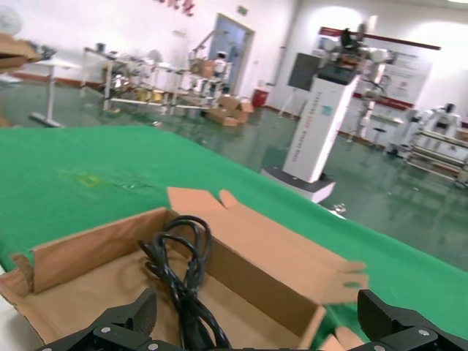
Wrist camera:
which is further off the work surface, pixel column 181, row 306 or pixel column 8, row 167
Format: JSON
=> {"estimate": "pixel column 181, row 306"}
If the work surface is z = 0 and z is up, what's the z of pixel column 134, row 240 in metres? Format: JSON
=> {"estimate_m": 0.02}
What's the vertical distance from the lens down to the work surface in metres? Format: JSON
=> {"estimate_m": 0.26}
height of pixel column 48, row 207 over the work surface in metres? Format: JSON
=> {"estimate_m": 0.00}
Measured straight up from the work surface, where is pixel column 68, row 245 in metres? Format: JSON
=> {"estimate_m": 0.05}
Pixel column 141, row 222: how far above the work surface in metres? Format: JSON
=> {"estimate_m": 0.04}
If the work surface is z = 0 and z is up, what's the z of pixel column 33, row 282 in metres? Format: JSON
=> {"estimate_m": 0.02}
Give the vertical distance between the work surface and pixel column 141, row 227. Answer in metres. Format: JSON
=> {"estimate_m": 0.04}
